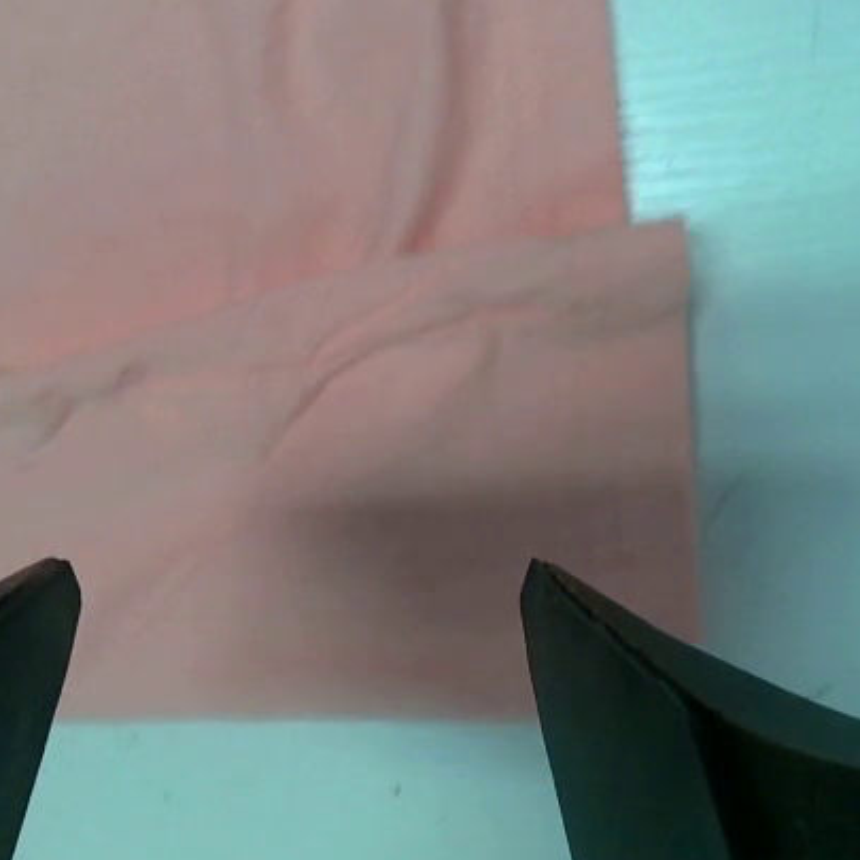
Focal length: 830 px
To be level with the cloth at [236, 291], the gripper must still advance 10.8 centimeters.
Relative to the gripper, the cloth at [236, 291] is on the left.
